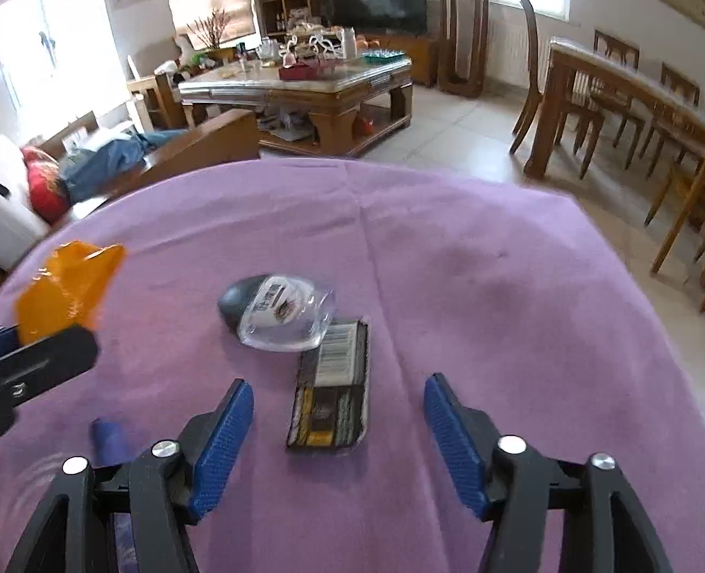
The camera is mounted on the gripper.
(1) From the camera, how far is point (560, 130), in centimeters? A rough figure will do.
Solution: Roughly 176 centimeters.
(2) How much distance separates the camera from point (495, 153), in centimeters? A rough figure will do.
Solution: Roughly 169 centimeters.
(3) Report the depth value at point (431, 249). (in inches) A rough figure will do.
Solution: Roughly 7 inches.
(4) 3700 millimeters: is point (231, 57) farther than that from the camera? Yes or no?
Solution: No.
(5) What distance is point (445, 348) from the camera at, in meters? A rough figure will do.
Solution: Roughly 0.13 meters.
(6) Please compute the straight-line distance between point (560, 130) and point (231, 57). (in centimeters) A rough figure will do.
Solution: Roughly 269 centimeters.
